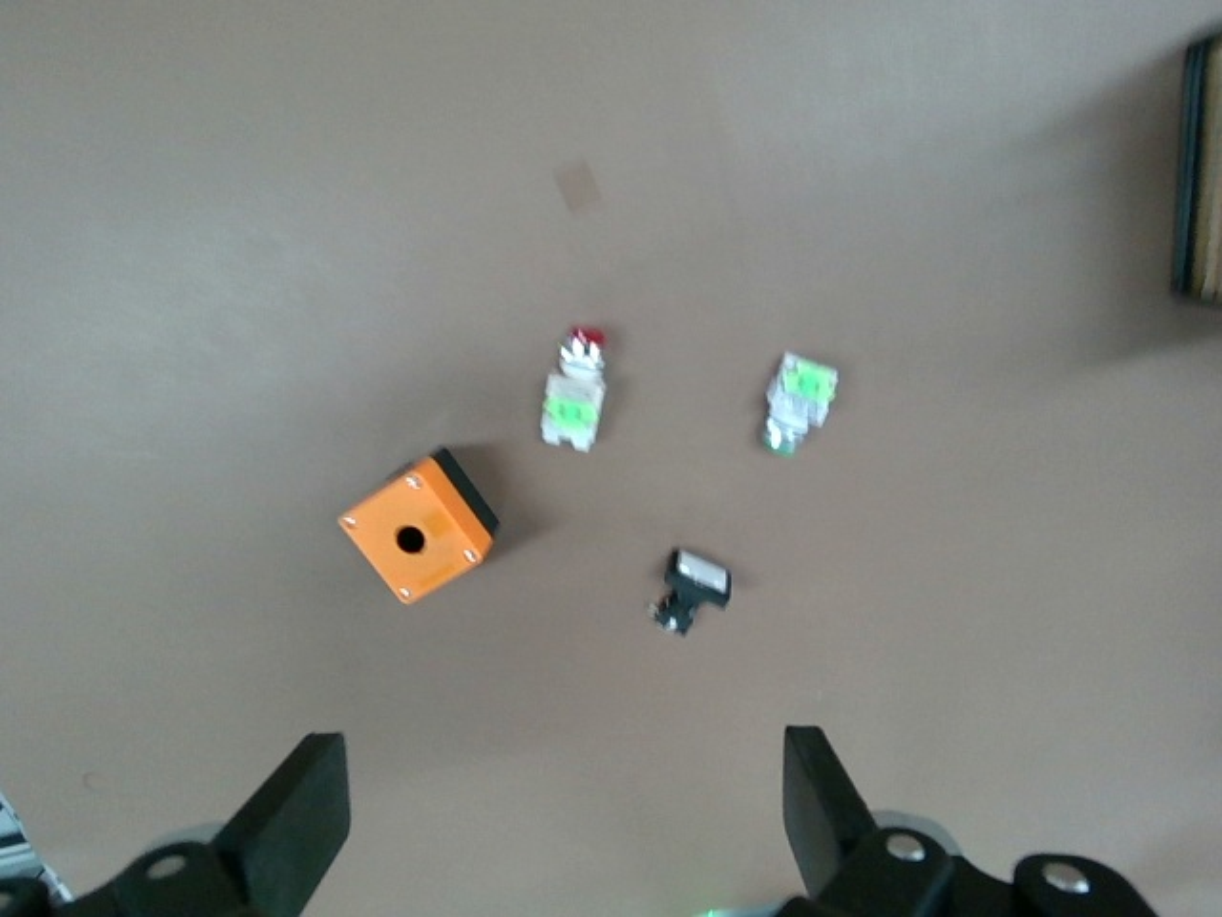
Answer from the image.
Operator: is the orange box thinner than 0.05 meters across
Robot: Nope
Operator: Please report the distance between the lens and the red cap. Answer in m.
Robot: 0.507 meters
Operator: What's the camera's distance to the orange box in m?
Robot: 0.524 meters
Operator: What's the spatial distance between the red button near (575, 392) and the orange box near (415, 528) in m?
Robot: 0.149 meters
